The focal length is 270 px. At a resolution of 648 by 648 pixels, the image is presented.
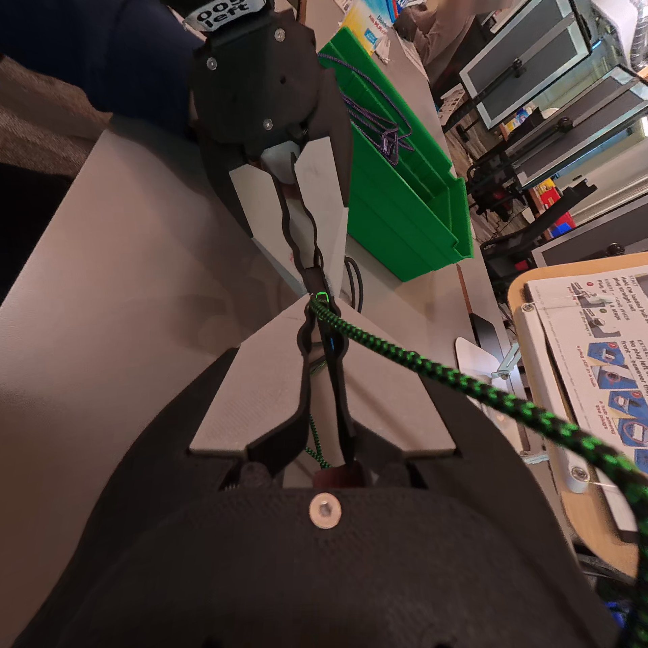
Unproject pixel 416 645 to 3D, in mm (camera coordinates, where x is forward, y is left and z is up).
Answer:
(36, -12, -43)

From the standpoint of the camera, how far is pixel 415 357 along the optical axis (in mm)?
83

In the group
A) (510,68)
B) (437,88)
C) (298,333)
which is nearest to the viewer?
(298,333)

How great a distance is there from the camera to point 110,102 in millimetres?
219

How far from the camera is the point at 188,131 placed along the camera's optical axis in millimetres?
249

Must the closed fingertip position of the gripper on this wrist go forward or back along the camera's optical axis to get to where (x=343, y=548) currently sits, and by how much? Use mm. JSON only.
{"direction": "back", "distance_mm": 108}

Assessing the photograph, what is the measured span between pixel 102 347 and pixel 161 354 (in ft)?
0.104

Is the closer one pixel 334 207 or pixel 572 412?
pixel 334 207

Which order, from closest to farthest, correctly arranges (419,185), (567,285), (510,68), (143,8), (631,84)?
(143,8)
(567,285)
(419,185)
(631,84)
(510,68)

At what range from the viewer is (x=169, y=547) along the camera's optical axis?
0.147 ft

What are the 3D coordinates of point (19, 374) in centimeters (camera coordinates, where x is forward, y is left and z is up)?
(14.2, 15.9, -2.6)

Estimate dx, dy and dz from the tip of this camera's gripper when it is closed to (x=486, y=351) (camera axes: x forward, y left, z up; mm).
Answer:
(379, -317, -68)

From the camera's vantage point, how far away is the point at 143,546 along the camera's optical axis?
0.045 m

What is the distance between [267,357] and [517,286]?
0.427m

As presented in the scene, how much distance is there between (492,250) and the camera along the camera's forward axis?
6.127 feet

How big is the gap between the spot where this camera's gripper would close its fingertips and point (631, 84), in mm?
1183

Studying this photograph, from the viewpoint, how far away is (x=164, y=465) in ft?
0.198

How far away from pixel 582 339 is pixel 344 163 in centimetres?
35.7

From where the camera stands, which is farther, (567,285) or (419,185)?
(419,185)

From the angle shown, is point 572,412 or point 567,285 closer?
point 572,412

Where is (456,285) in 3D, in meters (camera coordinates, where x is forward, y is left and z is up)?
(0.553, -0.269, 0.079)

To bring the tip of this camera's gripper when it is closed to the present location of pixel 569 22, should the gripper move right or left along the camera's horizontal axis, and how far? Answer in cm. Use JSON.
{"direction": "right", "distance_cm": 76.0}

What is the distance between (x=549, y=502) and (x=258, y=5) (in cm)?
71.5

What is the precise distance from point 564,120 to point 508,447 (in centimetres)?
118.0

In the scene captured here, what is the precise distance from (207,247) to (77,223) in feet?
0.273

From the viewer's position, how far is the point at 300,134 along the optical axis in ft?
0.522

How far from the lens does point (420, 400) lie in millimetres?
76
